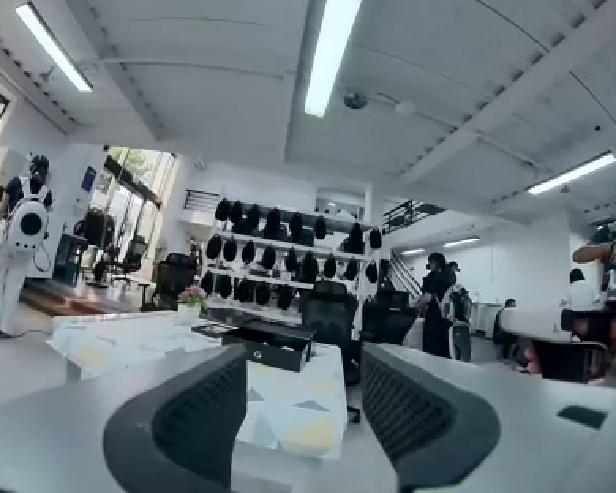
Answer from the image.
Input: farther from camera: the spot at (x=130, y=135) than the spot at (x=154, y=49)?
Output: yes
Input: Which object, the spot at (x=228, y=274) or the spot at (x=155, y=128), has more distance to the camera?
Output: the spot at (x=155, y=128)
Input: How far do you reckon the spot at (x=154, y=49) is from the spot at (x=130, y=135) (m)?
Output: approximately 1.94 m
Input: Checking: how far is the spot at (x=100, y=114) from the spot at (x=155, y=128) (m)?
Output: approximately 1.07 m
